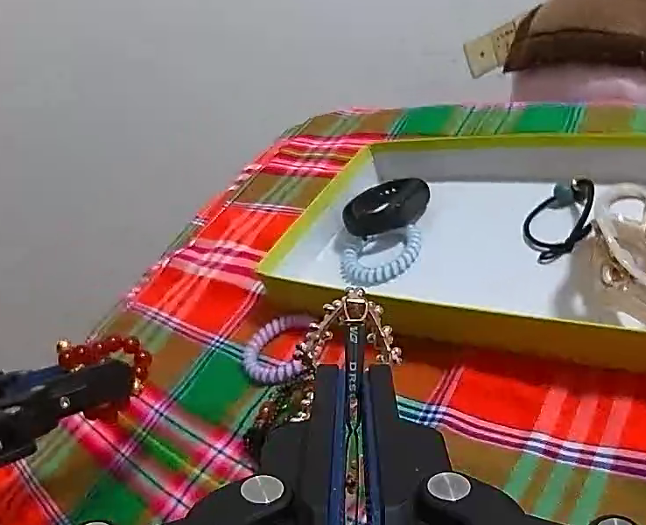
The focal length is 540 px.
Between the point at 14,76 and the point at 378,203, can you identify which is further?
the point at 14,76

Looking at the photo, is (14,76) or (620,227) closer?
(620,227)

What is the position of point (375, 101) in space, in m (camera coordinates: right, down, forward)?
(0.111, -0.350, 1.128)

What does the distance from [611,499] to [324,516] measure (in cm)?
15.6

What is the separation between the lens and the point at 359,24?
1.039 m

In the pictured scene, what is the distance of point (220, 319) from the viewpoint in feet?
1.225

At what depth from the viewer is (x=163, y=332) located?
15.21 inches

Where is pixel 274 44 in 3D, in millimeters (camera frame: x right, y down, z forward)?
(-97, -421, 980)

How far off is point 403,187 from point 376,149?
0.220 ft

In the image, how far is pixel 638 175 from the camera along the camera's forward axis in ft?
0.954

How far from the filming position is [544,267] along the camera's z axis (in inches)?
11.01

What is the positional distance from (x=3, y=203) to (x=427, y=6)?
37.88 inches

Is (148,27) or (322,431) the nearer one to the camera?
(322,431)

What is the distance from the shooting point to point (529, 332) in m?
0.227

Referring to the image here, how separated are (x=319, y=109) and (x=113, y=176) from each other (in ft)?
1.427

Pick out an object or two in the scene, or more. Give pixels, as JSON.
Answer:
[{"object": "gold chain", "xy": [353, 319]}]

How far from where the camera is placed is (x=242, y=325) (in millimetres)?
358

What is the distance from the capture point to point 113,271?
1.008 m
